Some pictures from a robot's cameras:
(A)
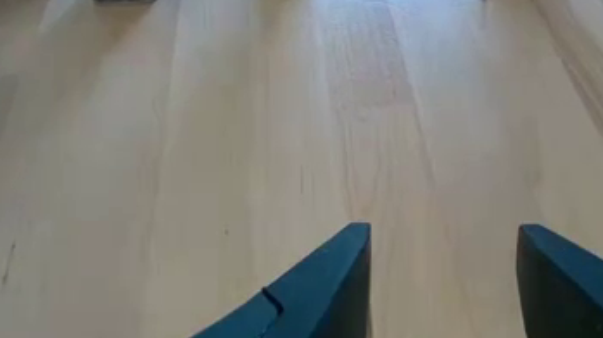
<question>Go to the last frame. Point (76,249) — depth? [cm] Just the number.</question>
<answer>28.9</answer>
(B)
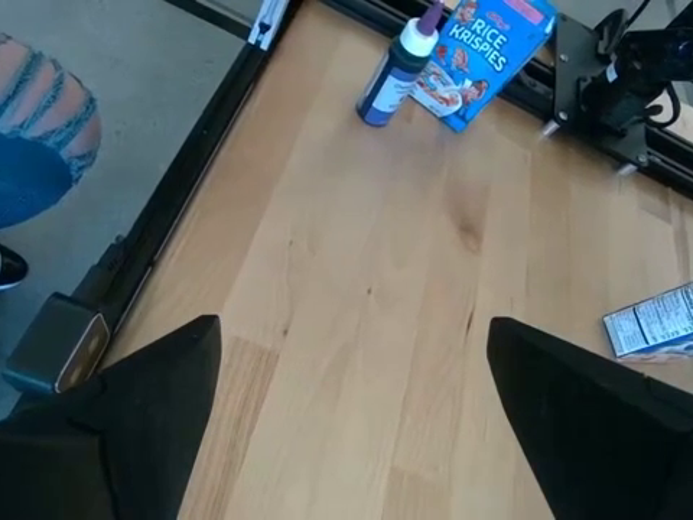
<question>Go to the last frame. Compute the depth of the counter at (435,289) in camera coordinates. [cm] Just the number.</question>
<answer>38.5</answer>
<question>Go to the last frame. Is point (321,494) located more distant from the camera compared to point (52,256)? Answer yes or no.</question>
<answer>No</answer>
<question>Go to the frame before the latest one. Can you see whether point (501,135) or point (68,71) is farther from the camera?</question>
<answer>point (68,71)</answer>
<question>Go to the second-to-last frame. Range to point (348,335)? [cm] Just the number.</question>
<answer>8.2</answer>
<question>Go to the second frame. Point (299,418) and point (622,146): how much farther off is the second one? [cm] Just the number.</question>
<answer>24.1</answer>
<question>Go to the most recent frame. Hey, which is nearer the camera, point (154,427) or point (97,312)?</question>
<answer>point (154,427)</answer>
